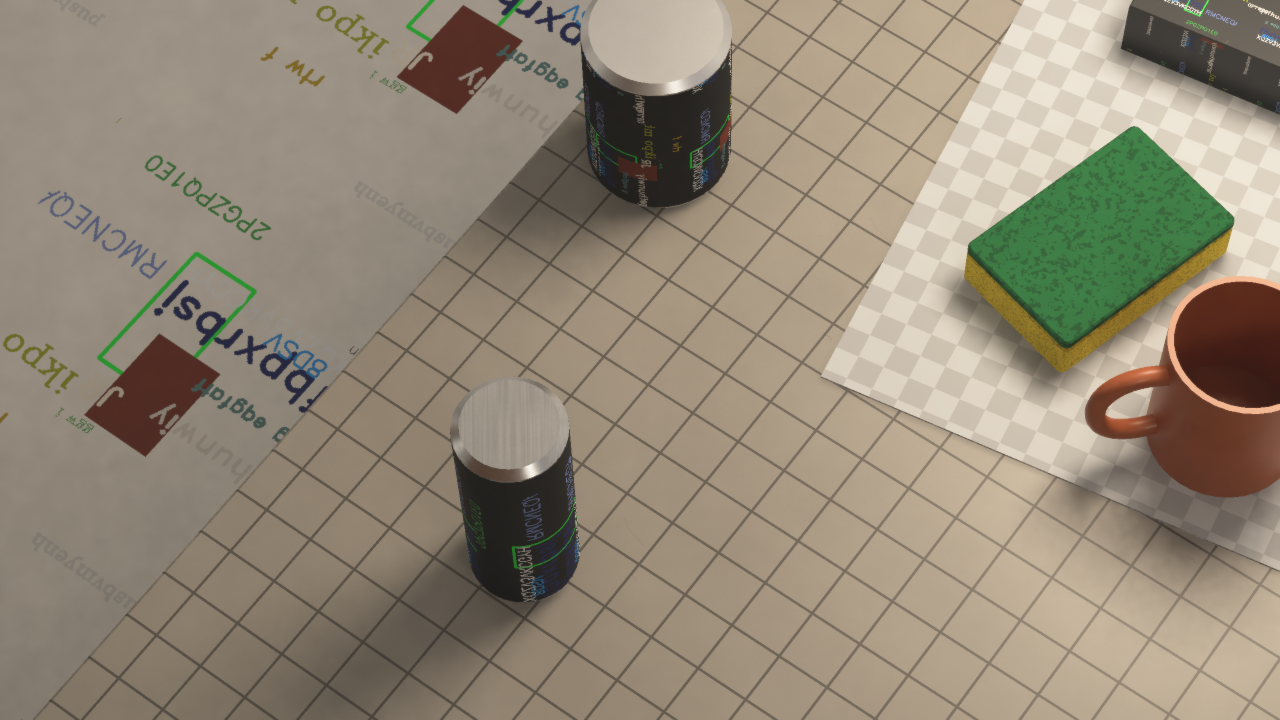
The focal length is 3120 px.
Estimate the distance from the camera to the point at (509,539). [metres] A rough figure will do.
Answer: 1.4
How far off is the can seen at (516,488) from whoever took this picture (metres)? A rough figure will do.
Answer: 1.4
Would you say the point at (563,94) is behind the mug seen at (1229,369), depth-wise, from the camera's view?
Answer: Yes
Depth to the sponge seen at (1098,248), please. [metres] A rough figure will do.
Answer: 1.5
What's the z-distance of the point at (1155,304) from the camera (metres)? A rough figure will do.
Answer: 1.6
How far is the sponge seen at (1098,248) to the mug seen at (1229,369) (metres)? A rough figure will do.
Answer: 0.1
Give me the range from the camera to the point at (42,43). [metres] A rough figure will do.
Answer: 2.6
